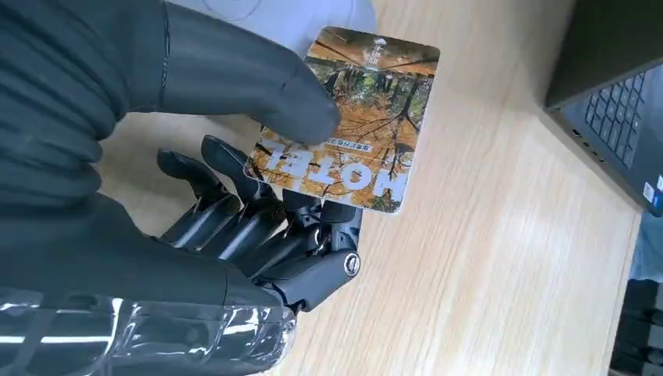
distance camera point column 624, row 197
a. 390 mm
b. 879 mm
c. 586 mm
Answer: a. 390 mm
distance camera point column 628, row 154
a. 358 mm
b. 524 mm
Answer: a. 358 mm
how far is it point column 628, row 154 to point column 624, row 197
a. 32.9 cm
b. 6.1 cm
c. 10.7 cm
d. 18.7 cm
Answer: b. 6.1 cm
